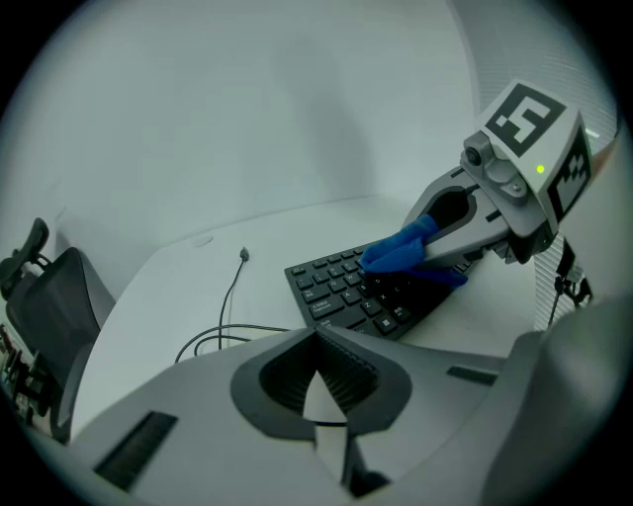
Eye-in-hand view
From the spot at pixel [234, 281], how far is the spot at pixel [329, 265]? (Unit: m) Leave out the unit. Answer: 0.143
How far off is the spot at pixel [272, 258] from whoever took this picture? (Unit: m) Leave out the unit. Answer: 0.250
What's the camera's distance to the spot at pixel [234, 281]? (Unit: m) Leave out the unit. Answer: 0.205
depth check: the spot at pixel [197, 247] vs the spot at pixel [361, 275], which is farther Answer: spot at pixel [197, 247]
Length of the straight line joining the spot at pixel [338, 197] and the spot at pixel [361, 275]? (Unit: m) Leave out the unit. Answer: 0.452
closer to camera: the spot at pixel [379, 219] or the spot at pixel [329, 265]? Answer: spot at pixel [329, 265]
